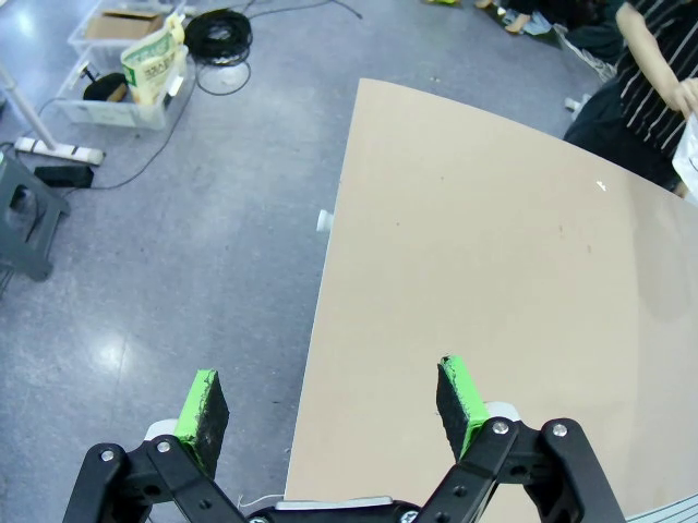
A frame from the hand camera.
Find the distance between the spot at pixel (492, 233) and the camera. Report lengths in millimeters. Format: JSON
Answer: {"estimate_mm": 497}
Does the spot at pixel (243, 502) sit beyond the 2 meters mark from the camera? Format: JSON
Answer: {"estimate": false}
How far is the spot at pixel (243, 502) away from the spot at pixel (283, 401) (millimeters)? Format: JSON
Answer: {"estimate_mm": 371}
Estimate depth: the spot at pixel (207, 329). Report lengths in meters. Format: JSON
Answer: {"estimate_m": 1.280}
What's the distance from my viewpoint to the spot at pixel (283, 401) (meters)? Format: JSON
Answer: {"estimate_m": 1.238}
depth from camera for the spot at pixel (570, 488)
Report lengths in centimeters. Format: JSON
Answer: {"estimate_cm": 7.2}
